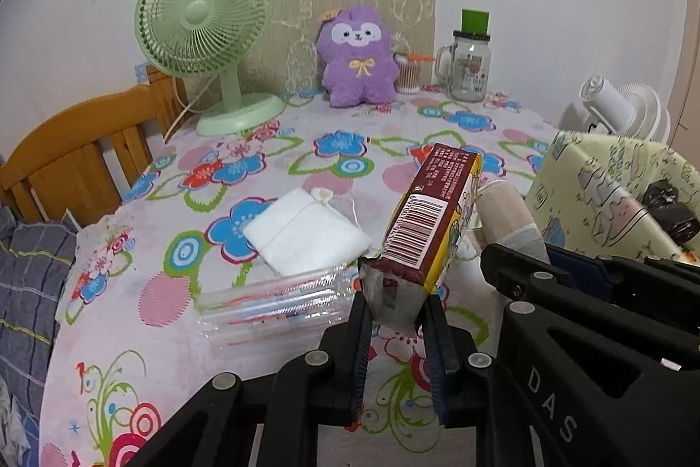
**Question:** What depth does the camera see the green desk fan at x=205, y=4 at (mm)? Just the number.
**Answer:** 263

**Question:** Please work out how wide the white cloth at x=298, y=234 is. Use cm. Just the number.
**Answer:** 7

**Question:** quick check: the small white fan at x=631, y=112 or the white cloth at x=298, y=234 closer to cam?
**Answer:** white cloth

